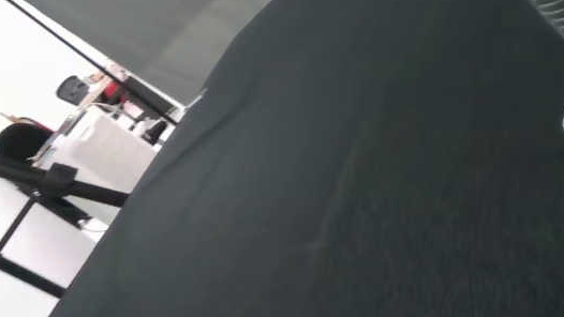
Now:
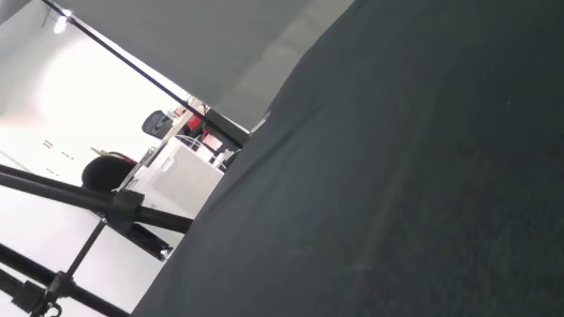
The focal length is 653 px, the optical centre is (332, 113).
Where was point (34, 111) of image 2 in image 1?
out of view
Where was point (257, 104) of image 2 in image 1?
[184, 74]
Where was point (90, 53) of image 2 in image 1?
[0, 12]
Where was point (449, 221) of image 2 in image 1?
[399, 209]
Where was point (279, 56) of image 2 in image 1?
[207, 27]
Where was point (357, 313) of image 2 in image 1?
[316, 287]
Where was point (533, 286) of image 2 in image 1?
[472, 267]
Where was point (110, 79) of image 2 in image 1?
[22, 41]
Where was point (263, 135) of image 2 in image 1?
[199, 113]
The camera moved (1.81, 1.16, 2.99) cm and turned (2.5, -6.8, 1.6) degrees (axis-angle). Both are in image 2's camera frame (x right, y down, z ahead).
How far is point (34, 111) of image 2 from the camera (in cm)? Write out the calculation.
Same point in image 1: out of view, so can't triangulate
Depth ~ 645.6 cm
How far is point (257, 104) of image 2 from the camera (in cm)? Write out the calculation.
Same point in image 1: (184, 74)
Lens distortion: small
Without the rotation = (184, 74) rotated by (-2.5, 6.8, -1.6) degrees = (263, 106)
Shift in x = 263 - 257 = 6 px, too small to triangulate
Depth ~ 240.7 cm
